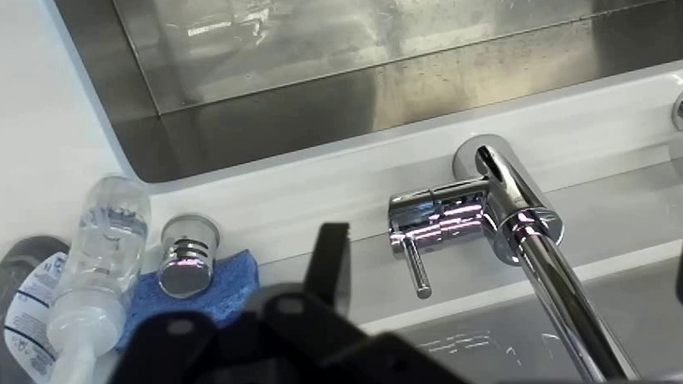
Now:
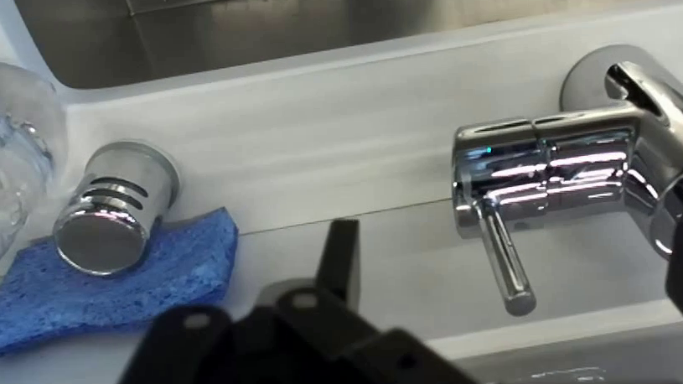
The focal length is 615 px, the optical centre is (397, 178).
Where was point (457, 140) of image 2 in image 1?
[391, 204]
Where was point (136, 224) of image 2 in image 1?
[205, 266]
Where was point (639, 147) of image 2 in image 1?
[488, 200]
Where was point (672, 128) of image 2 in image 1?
[507, 190]
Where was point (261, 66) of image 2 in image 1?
[268, 162]
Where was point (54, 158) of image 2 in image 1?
[146, 229]
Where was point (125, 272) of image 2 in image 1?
[197, 295]
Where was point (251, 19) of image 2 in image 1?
[249, 118]
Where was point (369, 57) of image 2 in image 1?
[334, 153]
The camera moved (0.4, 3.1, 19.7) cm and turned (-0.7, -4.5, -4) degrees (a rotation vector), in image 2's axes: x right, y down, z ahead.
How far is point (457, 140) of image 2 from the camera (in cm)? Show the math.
In image 1: (391, 204)
Lens distortion: small
With the camera's turn undone = (391, 204) rotated by (0.7, 4.5, 4) degrees = (438, 198)
Disparity in y = 198 - 140 = 58 px
Pixels from centre = 198 - 178 = 20 px
Depth = (focal length * move down - pixels from centre * move ahead) / disparity = (615 * 3.1 - 20 * 19.7) / 58 = (1906.5 - 394) / 58 = 1512.5 / 58 = 26.1 cm
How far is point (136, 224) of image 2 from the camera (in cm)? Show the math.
In image 1: (205, 266)
Lens distortion: small
With the camera's turn undone = (205, 266) rotated by (0.7, 4.5, 4) degrees = (252, 245)
Disparity in x = 252 - 136 = 116 px
Pixels from centre = 252 - 397 = -145 px
Depth = (focal length * move right - pixels from centre * move ahead) / disparity = (615 * 0.4 - (-145) * 19.7) / 116 = (246 - (-2856.5)) / 116 = 3102.5 / 116 = 26.7 cm
